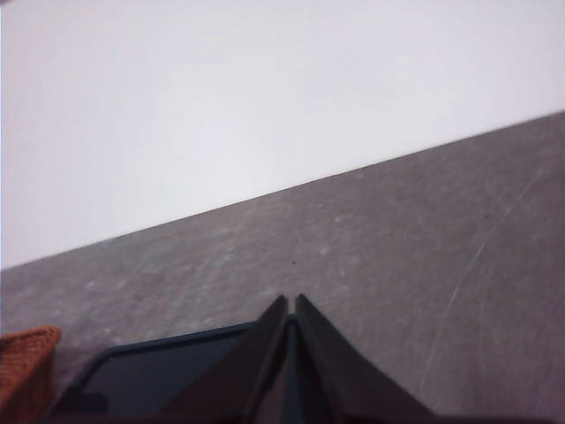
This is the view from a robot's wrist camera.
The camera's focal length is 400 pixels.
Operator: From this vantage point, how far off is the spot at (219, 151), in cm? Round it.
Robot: 77
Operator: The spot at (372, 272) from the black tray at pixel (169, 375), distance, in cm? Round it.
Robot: 22
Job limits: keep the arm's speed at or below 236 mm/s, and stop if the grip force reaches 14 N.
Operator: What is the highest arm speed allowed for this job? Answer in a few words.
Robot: 236 mm/s
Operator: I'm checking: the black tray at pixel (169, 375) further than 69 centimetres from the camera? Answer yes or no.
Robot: No
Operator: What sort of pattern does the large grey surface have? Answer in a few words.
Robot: Mottled, with a faint pale line
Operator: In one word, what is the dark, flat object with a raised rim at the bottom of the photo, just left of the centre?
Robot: Tray
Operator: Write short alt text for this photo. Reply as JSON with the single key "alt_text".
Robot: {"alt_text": "A black tray and part of a reddish-brown basket on a grey surface, with a blurry dark gripper in the foreground and a pale background."}
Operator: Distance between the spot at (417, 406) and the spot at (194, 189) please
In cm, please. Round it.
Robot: 77
